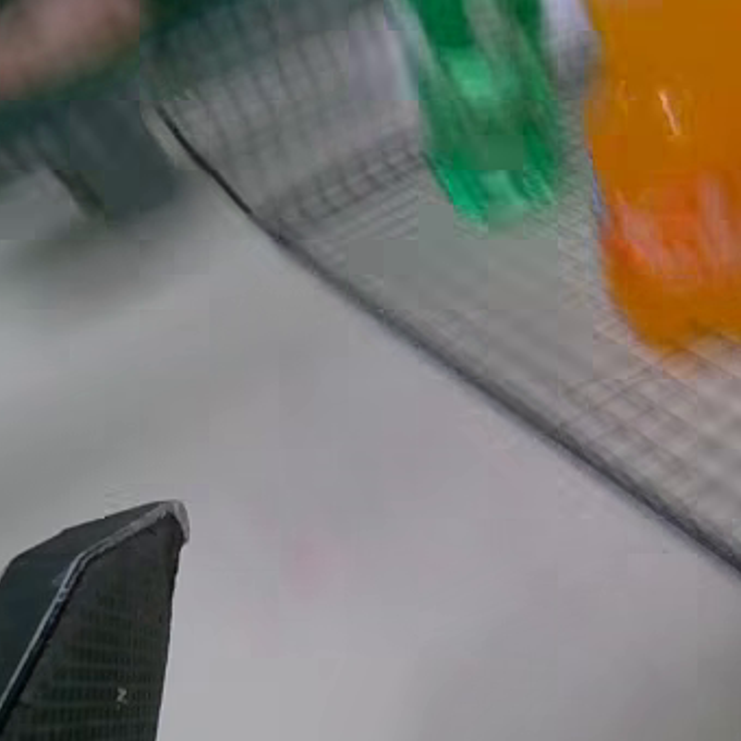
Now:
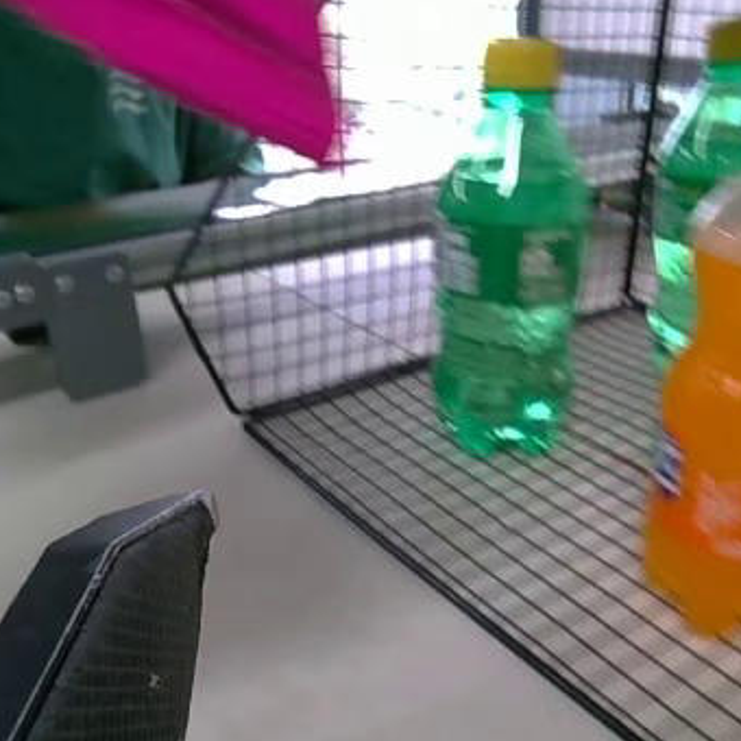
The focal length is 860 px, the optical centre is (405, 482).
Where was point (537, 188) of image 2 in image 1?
out of view
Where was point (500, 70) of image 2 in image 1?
out of view
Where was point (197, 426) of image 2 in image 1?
[225, 228]
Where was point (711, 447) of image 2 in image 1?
[626, 172]
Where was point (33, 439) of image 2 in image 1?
[87, 267]
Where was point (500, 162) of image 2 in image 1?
out of view
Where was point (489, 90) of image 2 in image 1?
out of view
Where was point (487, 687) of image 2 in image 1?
[461, 426]
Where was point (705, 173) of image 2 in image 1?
out of view
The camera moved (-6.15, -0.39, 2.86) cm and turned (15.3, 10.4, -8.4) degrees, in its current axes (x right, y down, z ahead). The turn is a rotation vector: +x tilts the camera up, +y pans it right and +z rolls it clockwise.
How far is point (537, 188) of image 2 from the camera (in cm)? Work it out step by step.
In image 1: out of view, so can't triangulate
Estimated depth ≈ 31.6 cm
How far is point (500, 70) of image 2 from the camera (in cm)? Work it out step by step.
In image 1: out of view, so can't triangulate
Estimated depth ≈ 30.7 cm
